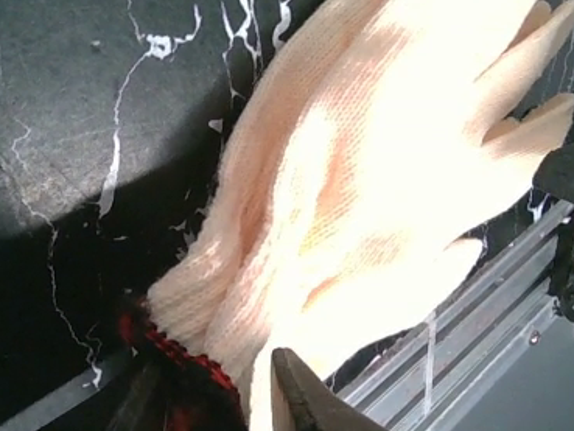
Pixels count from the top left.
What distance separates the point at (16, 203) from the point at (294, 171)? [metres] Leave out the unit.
0.065
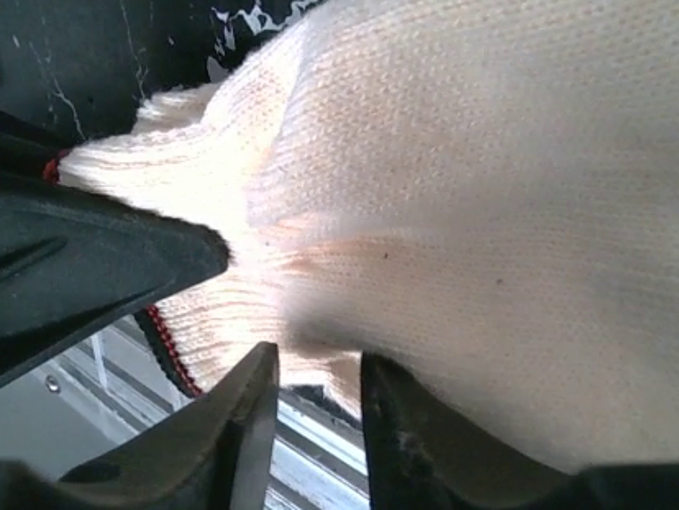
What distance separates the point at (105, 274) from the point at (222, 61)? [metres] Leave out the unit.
0.057
